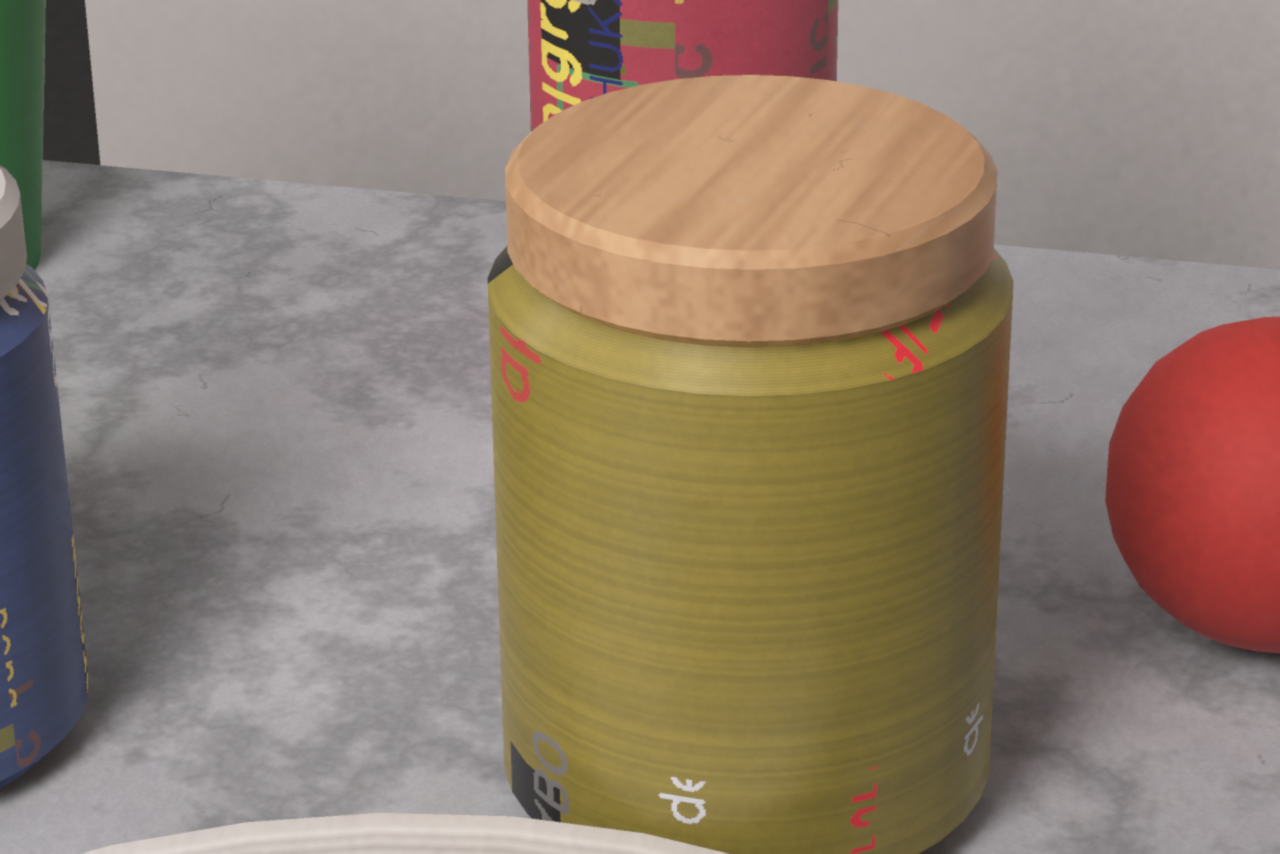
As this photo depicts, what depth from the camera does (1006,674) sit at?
1.771ft

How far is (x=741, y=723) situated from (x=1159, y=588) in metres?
0.106

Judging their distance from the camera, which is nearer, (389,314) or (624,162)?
(624,162)

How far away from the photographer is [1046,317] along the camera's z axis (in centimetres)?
67.1

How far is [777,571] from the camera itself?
44.8 cm

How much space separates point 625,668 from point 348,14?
0.649m

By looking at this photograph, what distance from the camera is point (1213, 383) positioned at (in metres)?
0.524

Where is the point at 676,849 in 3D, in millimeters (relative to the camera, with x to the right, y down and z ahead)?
(5, 64, 466)

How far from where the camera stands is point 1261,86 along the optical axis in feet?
3.307

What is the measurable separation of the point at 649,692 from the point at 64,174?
0.337 metres

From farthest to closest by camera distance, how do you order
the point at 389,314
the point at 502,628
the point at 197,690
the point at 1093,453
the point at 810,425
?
the point at 389,314, the point at 1093,453, the point at 197,690, the point at 502,628, the point at 810,425

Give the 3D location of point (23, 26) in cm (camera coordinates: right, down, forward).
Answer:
(-13.2, -8.6, 66.3)

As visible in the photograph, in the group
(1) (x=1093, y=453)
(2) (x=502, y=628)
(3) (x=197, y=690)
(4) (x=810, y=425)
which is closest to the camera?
(4) (x=810, y=425)

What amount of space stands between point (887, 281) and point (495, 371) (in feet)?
0.215

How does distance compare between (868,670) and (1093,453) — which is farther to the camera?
(1093,453)

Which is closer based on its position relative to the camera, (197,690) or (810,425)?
(810,425)

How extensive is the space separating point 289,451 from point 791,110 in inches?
6.96

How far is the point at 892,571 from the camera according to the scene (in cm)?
45.4

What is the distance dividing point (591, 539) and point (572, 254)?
1.71 inches

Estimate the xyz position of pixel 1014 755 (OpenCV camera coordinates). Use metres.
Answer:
(0.063, 0.055, 0.517)

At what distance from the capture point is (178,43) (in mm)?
1097

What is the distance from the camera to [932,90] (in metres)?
1.036

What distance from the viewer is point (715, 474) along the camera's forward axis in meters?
0.441
